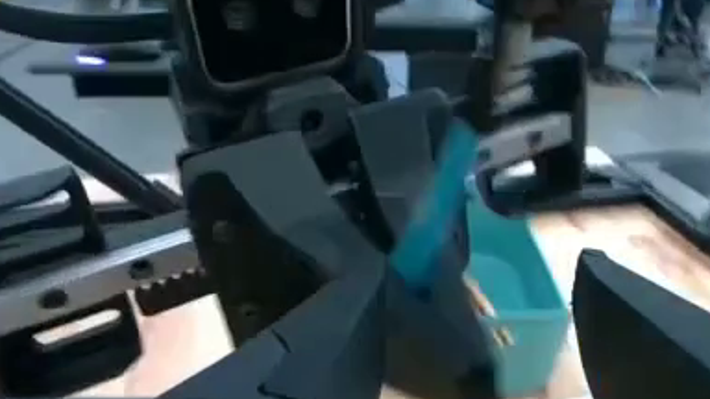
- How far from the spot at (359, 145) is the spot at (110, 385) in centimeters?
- 34.8 centimeters
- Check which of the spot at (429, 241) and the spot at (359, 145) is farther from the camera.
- the spot at (359, 145)
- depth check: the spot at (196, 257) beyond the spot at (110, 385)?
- no
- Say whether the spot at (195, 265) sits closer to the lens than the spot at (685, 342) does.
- no
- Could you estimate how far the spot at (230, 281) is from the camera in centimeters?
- 15.9 centimeters
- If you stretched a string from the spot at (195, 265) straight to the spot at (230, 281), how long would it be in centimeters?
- 1.9 centimeters
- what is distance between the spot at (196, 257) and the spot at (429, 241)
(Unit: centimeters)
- 7.1 centimeters
